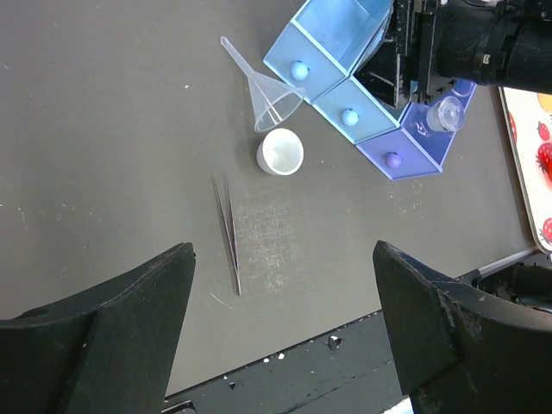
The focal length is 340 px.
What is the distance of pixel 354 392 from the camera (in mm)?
385

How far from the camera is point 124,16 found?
313mm

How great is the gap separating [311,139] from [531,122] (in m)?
0.460

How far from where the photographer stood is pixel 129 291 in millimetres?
90

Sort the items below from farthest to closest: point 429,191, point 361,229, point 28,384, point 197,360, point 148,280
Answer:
point 429,191, point 361,229, point 197,360, point 148,280, point 28,384

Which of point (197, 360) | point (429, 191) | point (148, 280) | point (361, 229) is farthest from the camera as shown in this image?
point (429, 191)

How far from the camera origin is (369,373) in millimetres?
396

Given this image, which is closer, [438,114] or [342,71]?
[342,71]

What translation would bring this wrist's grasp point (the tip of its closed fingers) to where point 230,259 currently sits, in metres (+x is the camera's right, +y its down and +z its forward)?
(-0.051, 0.033, 0.190)

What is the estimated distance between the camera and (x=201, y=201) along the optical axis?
331 millimetres

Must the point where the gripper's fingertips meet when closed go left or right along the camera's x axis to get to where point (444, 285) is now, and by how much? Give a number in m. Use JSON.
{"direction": "right", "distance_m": 0.045}

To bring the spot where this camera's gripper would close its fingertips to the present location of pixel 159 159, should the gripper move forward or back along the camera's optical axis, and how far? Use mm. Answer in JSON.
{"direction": "forward", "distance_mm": 168}

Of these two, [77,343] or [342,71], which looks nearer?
[77,343]

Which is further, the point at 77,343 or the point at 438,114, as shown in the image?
the point at 438,114

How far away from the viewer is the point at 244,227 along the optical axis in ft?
1.143

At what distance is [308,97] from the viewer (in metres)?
0.387

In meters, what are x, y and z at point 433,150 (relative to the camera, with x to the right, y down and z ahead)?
(0.175, -0.065, 0.384)

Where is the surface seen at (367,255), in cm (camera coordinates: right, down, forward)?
(10.8, 5.9, 41.4)

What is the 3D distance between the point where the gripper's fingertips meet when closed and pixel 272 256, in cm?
21.3

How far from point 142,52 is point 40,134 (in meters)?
0.117

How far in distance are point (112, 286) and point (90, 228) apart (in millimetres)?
225

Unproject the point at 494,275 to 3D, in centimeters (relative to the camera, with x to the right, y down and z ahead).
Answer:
(32.3, 10.2, 50.2)

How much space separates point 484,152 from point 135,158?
0.510 meters

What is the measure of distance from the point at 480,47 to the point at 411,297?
0.246 meters

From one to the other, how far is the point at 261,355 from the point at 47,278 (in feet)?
0.684

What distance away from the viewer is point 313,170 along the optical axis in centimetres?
39.0

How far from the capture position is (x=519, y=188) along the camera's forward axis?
564 millimetres
